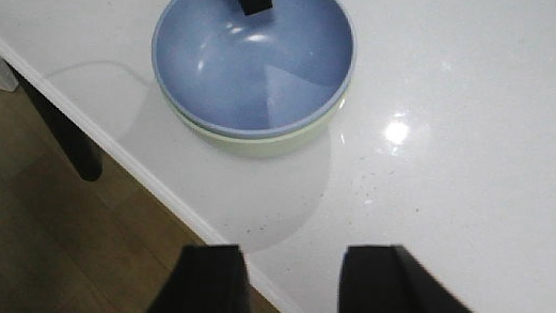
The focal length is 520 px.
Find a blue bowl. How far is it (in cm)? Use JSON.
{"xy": [259, 75], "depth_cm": 39.9}
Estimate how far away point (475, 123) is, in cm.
39.6
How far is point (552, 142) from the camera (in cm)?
38.5
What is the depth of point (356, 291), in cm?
9.3
